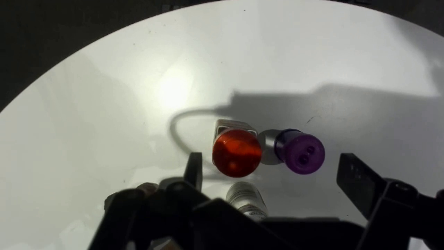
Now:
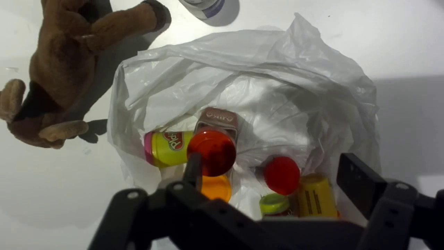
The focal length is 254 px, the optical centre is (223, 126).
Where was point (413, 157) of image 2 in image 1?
out of view
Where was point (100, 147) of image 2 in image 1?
out of view
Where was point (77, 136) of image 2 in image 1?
out of view
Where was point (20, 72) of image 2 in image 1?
out of view
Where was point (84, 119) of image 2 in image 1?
out of view
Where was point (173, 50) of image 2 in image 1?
out of view
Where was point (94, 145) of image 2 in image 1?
out of view
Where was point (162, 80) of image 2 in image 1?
out of view
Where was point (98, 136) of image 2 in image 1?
out of view
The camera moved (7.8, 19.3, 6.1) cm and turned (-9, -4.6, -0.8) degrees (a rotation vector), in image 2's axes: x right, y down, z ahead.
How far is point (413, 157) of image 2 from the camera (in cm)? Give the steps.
Same point in image 1: out of view, so can't triangulate
Depth by eye ~ 32.5 cm
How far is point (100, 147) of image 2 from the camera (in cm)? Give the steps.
Same point in image 1: out of view, so can't triangulate
Depth by eye ~ 34.3 cm
